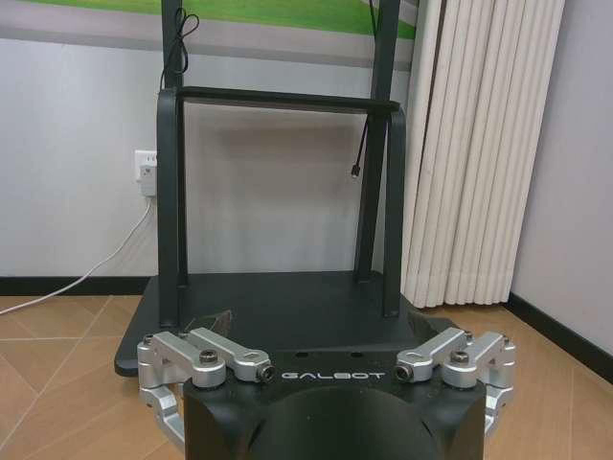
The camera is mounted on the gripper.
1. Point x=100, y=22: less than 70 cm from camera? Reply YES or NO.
NO
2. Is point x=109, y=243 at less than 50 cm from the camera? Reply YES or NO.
NO
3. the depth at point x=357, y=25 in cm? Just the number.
101.2
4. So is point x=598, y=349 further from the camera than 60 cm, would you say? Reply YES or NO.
YES
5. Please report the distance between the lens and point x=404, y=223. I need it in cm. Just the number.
104.8
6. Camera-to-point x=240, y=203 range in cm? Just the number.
110.3
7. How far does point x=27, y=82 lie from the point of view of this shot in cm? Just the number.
93.3
